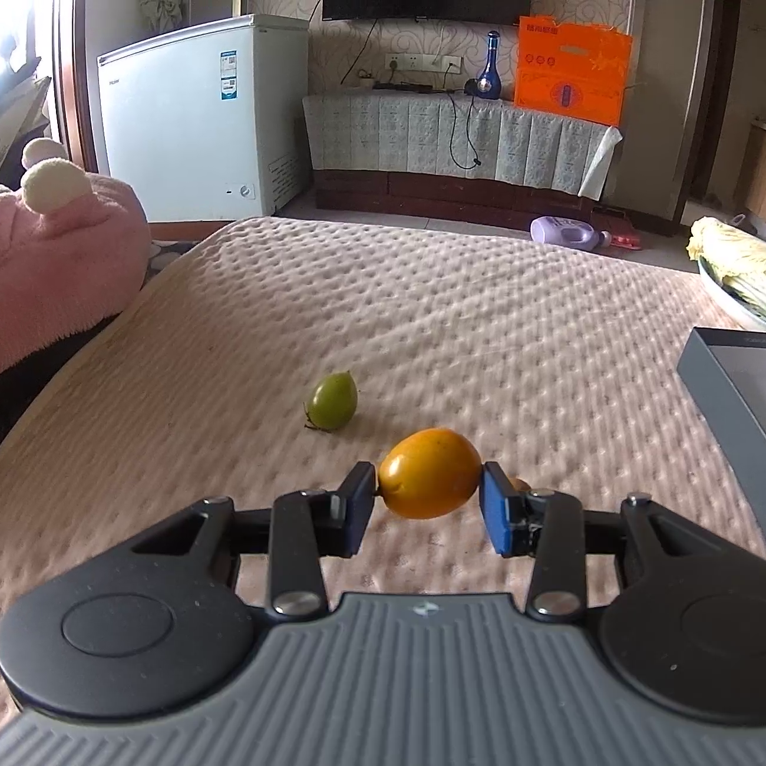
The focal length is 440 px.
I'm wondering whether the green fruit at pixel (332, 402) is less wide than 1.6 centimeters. No.
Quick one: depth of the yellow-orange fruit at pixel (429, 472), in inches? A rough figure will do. 5 inches.
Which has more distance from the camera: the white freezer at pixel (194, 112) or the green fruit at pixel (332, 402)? The white freezer.
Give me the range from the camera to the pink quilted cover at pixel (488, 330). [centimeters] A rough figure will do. 34 centimeters.
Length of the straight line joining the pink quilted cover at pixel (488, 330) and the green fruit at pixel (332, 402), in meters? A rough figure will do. 0.15 meters.
